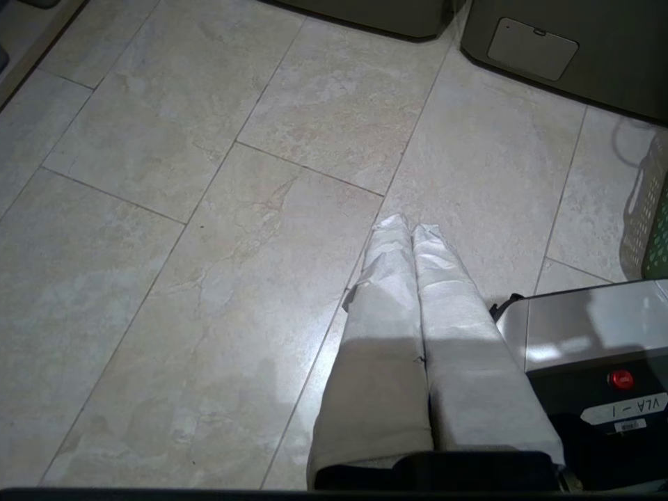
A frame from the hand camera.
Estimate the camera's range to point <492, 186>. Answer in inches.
36.0 inches.

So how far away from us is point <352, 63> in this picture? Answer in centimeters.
103.1 centimeters.

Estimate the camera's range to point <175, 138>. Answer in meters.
0.982 meters.

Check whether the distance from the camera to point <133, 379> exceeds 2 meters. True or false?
False.

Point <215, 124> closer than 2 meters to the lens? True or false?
True.

